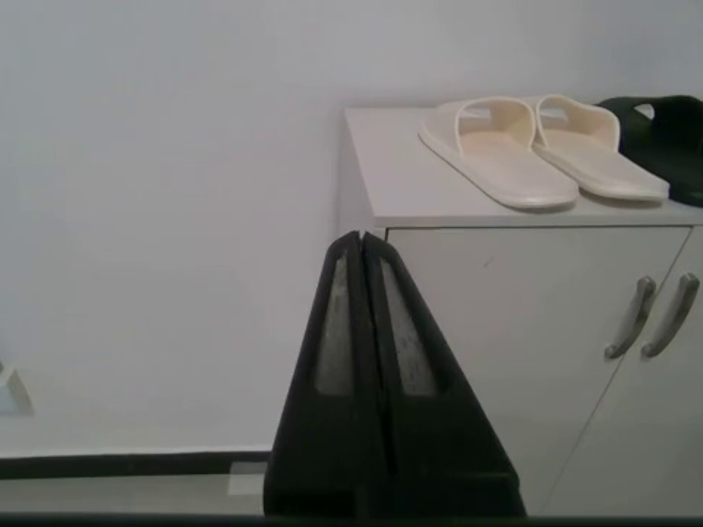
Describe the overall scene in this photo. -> A black gripper with grey pads points toward a plain white wall and a white cabinet. Pale slippers and dark footwear rest on top of the cabinet. A dark baseboard runs along the bottom of the wall.
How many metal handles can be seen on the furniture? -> Two
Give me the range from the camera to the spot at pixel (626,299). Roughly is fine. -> 0.38 m
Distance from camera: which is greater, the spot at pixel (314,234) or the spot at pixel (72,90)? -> the spot at pixel (314,234)
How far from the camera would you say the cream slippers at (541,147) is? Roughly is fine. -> 0.39 m
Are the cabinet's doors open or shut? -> Shut
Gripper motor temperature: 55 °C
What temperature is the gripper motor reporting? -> The gripper motor is reporting 55 °C.
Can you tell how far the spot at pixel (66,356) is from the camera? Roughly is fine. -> 0.66 m
